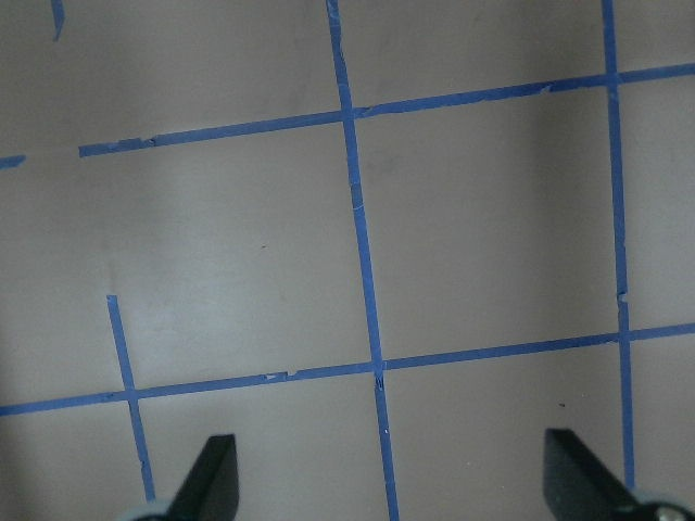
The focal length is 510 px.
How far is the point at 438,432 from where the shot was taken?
1.653ft

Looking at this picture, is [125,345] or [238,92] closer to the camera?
[238,92]

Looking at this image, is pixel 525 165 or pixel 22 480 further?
pixel 22 480

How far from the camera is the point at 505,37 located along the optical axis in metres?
0.445

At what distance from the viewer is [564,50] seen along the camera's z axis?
44.6 cm

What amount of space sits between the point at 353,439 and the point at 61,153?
390 mm

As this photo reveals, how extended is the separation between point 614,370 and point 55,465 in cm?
56.9

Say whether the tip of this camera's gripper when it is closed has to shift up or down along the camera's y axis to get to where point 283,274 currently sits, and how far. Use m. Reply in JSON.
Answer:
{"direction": "up", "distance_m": 0.045}

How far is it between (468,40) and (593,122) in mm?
135

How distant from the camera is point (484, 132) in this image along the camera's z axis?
458mm

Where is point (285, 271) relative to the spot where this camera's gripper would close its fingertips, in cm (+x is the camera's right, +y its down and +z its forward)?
(-7.3, -4.7, 32.1)

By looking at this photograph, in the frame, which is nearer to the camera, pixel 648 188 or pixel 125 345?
pixel 648 188

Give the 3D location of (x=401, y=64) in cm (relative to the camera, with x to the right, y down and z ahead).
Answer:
(4.6, -17.5, 45.0)

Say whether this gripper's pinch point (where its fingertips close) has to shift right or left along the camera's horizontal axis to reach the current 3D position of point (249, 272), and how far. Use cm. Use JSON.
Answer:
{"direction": "left", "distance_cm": 10.8}

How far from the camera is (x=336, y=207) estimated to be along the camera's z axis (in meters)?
0.471

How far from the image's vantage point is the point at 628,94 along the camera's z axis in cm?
45.1

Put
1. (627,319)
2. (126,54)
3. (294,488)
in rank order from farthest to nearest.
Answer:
(294,488)
(627,319)
(126,54)

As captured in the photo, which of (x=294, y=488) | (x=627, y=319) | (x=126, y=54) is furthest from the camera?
(x=294, y=488)

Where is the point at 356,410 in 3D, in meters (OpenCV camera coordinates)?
(0.007, 0.149, 0.502)

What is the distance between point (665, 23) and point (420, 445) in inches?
17.72

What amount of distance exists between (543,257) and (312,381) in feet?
0.826

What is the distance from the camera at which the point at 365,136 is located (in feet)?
1.510

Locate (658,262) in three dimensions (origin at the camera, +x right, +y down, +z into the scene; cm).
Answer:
(29.0, 0.1, 47.4)

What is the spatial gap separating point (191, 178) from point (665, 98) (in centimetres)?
43.6

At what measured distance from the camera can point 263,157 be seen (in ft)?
1.525

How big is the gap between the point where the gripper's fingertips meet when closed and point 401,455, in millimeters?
377

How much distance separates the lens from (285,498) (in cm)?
51.8
